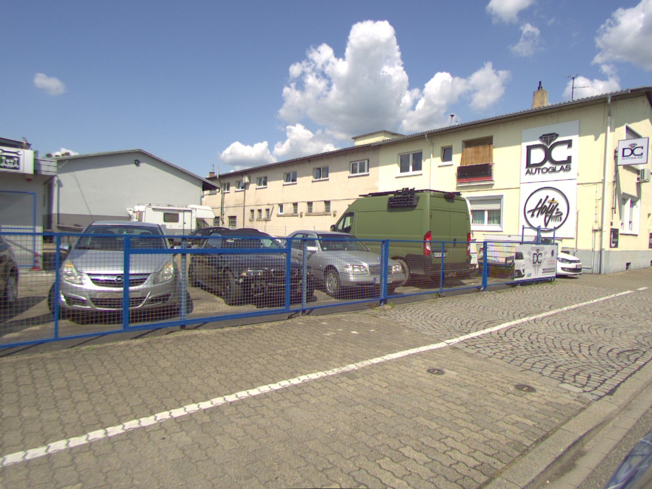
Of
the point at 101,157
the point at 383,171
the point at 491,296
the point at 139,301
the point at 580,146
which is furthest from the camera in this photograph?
the point at 101,157

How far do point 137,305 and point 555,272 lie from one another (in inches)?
500

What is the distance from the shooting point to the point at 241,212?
4115cm

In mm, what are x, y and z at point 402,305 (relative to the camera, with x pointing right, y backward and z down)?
(1516, -8031, 1167)

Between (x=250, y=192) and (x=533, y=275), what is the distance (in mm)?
31481

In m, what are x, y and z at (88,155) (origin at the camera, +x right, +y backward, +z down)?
(-17.20, -29.29, -6.24)

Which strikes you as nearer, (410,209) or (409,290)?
(409,290)

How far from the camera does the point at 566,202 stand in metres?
18.1

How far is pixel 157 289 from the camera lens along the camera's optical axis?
19.2 feet

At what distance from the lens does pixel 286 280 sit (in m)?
7.12

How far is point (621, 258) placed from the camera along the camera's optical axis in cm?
1753

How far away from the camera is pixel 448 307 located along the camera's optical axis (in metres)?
7.98

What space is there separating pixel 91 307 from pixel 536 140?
19.7 m

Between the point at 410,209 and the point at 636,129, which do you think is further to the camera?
the point at 636,129

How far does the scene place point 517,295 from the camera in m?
9.77

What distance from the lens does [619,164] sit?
17056 millimetres

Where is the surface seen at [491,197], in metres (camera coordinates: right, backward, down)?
(8.64, -21.05, -2.36)

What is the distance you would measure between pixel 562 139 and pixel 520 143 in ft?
6.33

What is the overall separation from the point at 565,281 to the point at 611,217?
5.89 m

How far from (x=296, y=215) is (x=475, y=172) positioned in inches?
644

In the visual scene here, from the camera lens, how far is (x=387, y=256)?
9.58 meters

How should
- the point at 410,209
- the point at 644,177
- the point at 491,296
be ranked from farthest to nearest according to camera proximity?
the point at 644,177, the point at 410,209, the point at 491,296

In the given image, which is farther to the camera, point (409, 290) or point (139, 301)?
point (409, 290)
